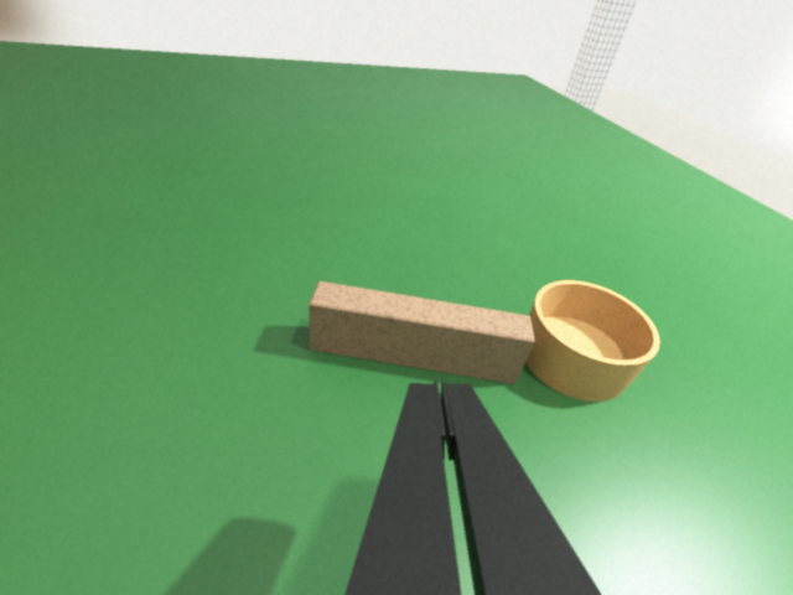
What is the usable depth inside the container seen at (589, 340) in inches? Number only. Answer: 1.0
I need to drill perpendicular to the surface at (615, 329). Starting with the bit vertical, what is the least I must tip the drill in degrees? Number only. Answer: 86
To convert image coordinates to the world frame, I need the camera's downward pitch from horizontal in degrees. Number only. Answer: 40
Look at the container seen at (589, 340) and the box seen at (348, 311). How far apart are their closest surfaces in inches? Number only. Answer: 0.2
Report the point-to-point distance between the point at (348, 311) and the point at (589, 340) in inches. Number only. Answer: 5.5
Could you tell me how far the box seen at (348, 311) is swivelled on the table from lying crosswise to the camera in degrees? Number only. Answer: 7
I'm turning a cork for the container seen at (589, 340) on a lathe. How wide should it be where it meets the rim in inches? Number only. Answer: 2.2
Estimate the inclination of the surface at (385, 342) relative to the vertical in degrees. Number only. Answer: 0
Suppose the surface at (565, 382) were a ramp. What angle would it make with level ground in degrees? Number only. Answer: 86
